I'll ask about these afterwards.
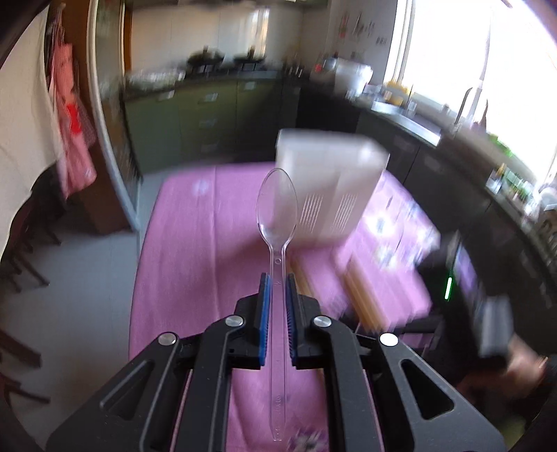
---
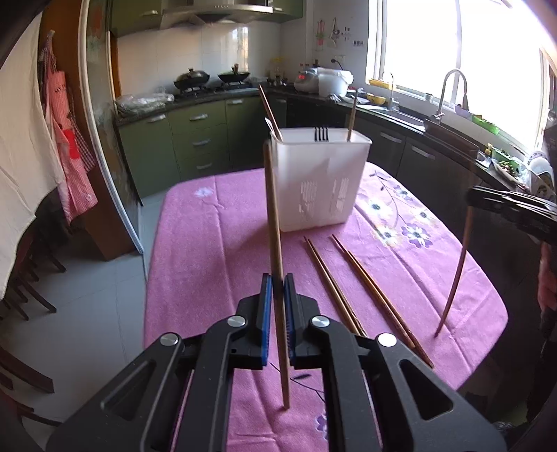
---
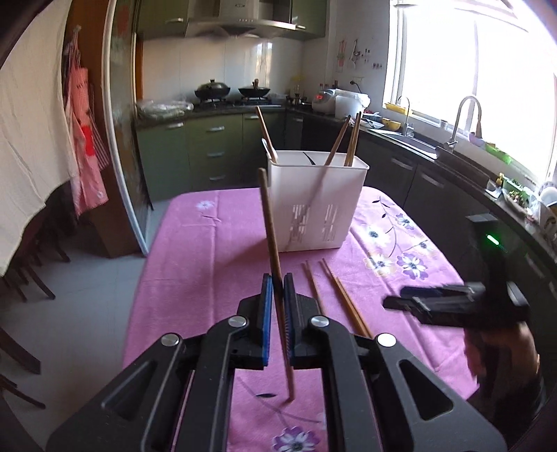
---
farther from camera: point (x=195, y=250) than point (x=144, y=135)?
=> no
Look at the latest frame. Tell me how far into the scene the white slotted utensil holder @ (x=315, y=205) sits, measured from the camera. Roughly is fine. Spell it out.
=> twelve inches
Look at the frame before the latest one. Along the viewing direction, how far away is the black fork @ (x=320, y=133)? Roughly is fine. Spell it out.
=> twelve inches
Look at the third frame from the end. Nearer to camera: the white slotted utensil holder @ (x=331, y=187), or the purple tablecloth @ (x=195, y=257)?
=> the white slotted utensil holder
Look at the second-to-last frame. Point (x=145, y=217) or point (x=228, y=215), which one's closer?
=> point (x=228, y=215)
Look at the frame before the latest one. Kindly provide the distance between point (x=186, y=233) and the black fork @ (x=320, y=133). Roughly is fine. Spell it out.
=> eleven inches
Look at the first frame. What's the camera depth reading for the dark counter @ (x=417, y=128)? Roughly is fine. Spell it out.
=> thirty-two inches
